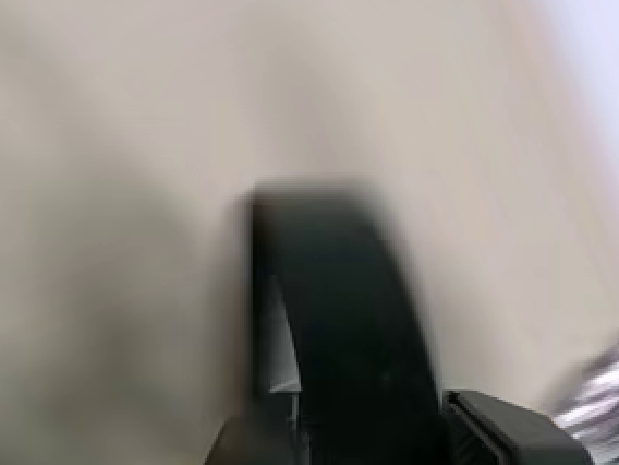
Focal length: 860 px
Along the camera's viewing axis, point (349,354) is 0.09 m out.
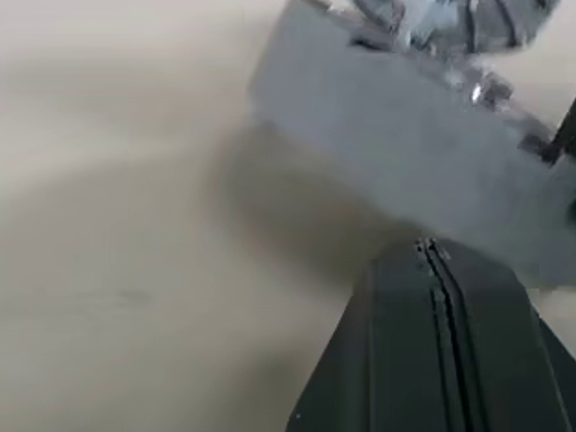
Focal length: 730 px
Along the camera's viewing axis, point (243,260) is 0.17 m out.
